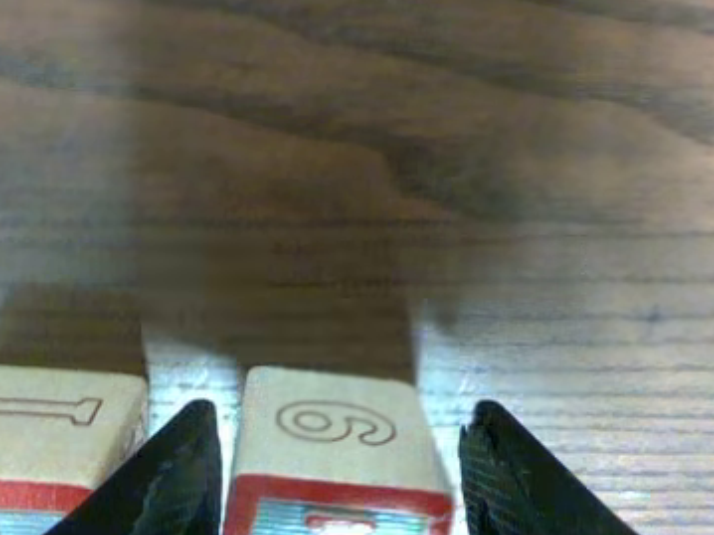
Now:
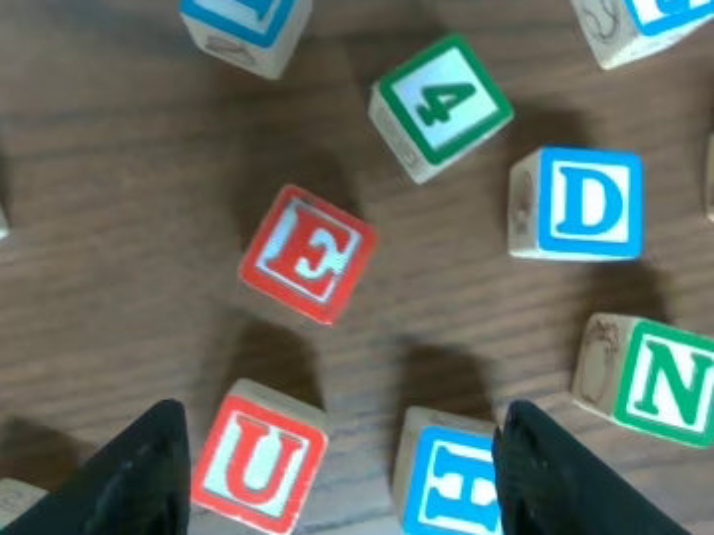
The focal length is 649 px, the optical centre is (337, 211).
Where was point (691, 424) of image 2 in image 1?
out of view
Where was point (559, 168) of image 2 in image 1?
out of view
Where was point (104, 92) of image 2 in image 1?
out of view
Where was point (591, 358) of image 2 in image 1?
out of view
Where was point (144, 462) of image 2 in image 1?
on the gripper
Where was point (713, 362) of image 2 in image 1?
out of view
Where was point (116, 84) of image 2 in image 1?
out of view
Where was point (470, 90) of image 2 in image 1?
out of view
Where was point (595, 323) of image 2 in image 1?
out of view
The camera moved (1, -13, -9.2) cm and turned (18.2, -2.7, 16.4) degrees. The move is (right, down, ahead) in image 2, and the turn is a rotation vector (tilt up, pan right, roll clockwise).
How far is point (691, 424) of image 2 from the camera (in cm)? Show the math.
In image 1: out of view, so can't triangulate
Estimated depth ≈ 17.7 cm
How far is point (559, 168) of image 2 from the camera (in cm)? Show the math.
In image 1: out of view, so can't triangulate
Estimated depth ≈ 18.4 cm
